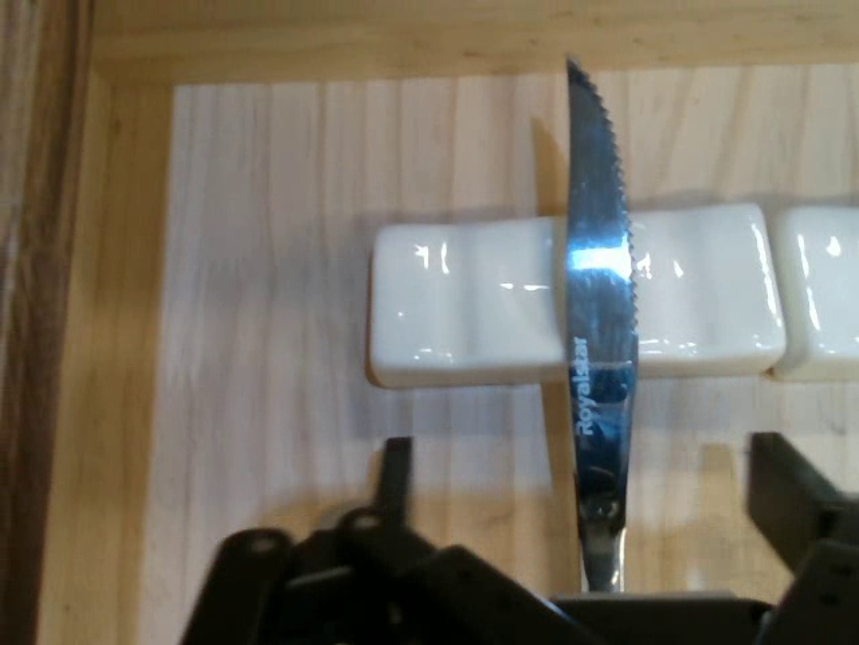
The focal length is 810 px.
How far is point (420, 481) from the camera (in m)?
0.224
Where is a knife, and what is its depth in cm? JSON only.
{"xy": [597, 272], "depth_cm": 21.1}
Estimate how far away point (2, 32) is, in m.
0.138
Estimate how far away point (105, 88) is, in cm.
25.4
